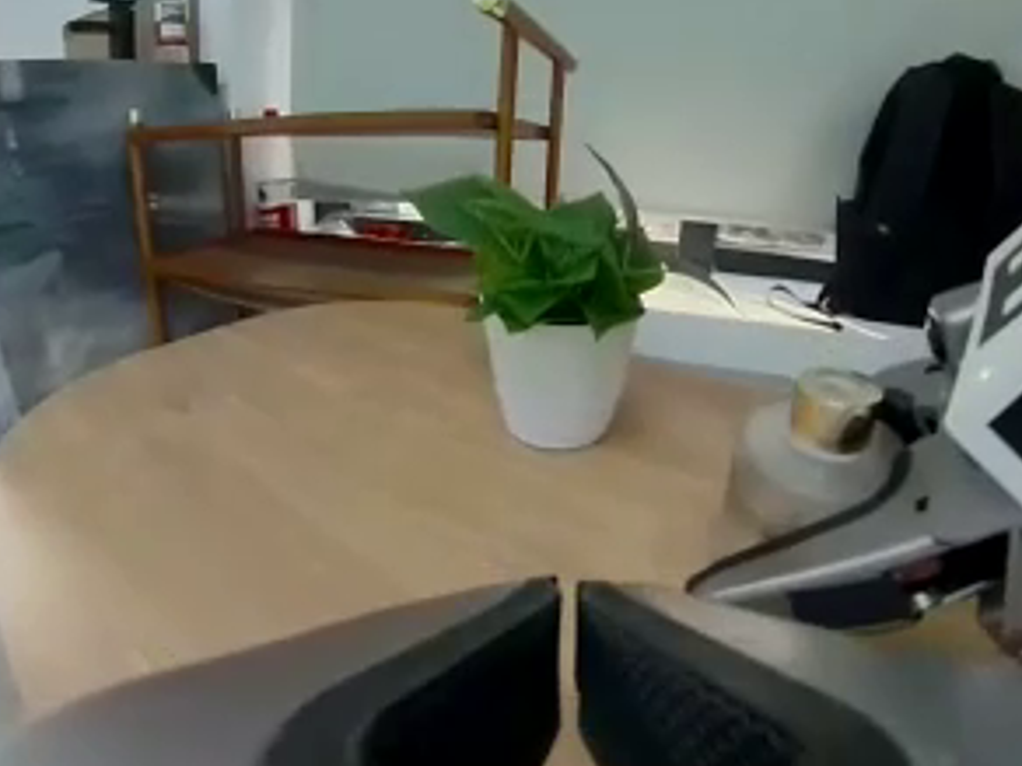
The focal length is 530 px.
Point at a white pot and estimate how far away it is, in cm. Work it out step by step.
Position in the image: (561, 376)
Opposite edges: (493, 383), (619, 387)
Span in the image = sqrt((619 - 493)**2 + (387 - 383)**2) = 126 px
True span ~ 8.3 cm
Distance = focal length * true span / span in the image = 530 * 8.3 / 126 = 34.9 cm
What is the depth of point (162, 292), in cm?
84.2
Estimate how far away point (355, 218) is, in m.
1.240
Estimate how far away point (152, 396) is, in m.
0.396
